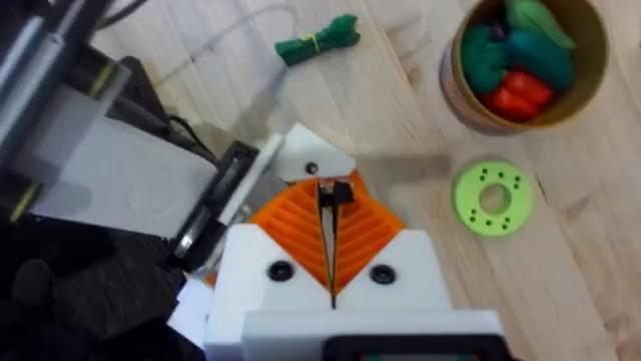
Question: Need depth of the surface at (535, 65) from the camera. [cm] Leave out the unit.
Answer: 35

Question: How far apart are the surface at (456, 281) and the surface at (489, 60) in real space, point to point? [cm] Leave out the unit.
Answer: 26

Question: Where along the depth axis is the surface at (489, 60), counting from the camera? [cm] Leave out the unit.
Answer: 37

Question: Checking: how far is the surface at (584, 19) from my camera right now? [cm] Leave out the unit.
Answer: 35

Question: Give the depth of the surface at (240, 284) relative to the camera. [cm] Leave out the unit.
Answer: 13

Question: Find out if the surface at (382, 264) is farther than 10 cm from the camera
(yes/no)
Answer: Yes.

